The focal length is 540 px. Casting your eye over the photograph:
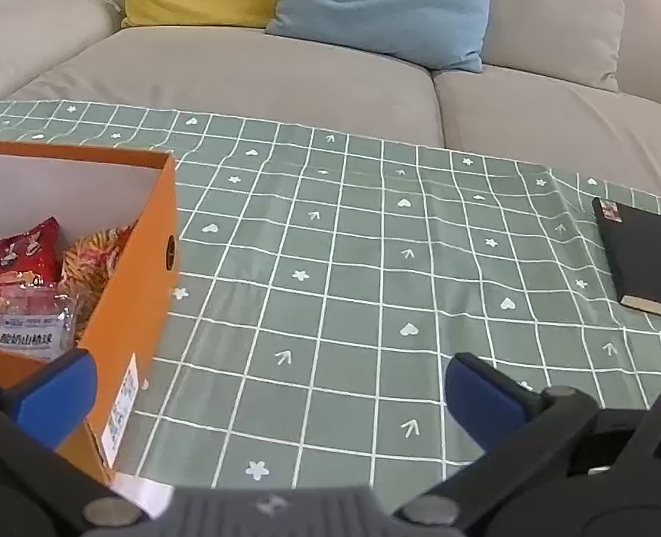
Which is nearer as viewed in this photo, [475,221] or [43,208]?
[43,208]

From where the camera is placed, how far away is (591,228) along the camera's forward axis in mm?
603

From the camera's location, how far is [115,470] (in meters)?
0.300

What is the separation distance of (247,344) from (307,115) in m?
0.455

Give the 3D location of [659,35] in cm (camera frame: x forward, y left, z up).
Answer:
(111.6, -86.7, 57.0)

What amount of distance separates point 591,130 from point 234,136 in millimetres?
601

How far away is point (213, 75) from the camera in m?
0.833

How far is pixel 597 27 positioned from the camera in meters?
1.039

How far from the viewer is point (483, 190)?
0.653 m

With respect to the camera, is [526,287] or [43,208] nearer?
[43,208]

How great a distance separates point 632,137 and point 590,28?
0.369 meters

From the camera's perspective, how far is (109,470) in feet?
0.933

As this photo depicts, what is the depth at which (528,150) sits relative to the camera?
758 mm

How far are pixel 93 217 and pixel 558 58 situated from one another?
1041 mm

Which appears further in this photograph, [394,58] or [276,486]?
[394,58]

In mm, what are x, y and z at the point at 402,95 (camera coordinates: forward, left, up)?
(863, -124, 283)

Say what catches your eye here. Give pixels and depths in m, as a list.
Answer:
- green checked tablecloth (354, 290): 0.473 m
- red bag (24, 258): 0.383 m
- black notebook (658, 261): 0.549 m
- orange box (137, 290): 0.322 m
- white label (32, 319): 0.324 m
- beige sofa (253, 80): 0.825 m

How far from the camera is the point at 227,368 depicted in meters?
0.385
